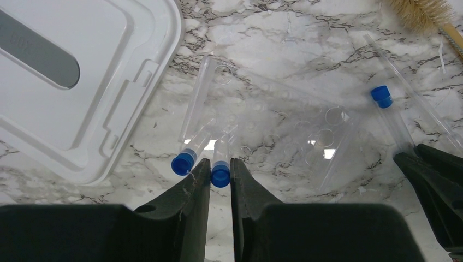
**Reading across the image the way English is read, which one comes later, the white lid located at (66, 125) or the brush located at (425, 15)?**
the brush

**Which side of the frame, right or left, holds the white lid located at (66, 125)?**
left

